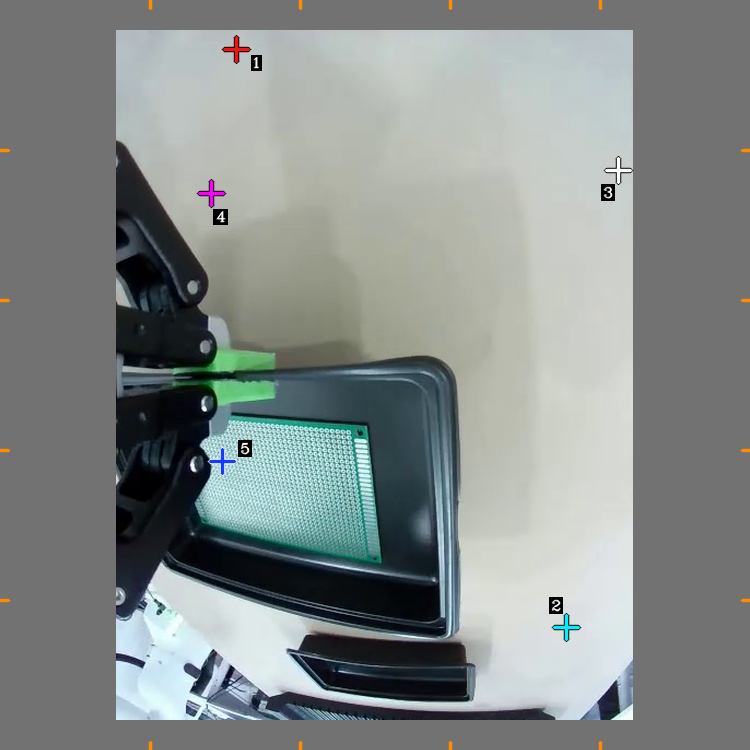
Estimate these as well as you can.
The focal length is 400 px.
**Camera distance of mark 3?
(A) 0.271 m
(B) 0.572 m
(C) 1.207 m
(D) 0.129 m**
(D) 0.129 m

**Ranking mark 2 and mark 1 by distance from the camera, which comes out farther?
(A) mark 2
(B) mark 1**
(A) mark 2

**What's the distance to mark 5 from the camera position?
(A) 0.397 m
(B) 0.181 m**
(B) 0.181 m

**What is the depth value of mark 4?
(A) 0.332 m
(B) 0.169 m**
(B) 0.169 m

